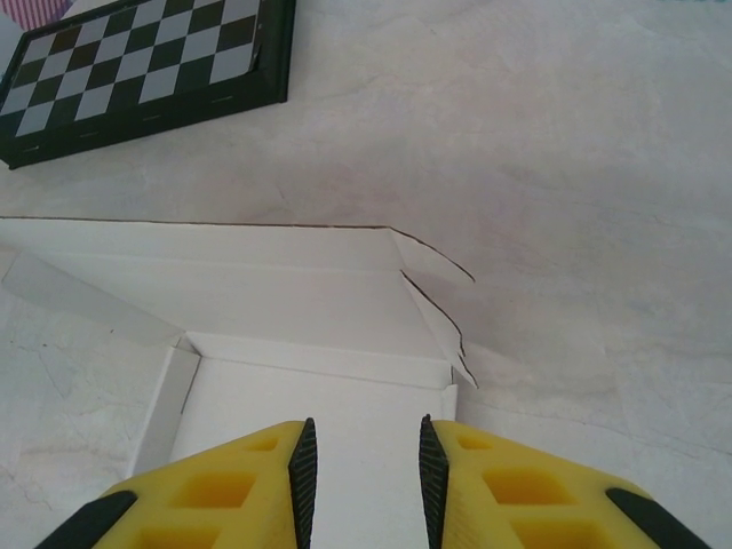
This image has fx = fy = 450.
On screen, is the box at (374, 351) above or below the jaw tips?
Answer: above
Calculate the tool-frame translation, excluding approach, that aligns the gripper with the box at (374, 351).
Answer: right by 7 millimeters / down by 102 millimeters
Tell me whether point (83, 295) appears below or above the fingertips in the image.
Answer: above
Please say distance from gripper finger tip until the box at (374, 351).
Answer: 203 millimeters
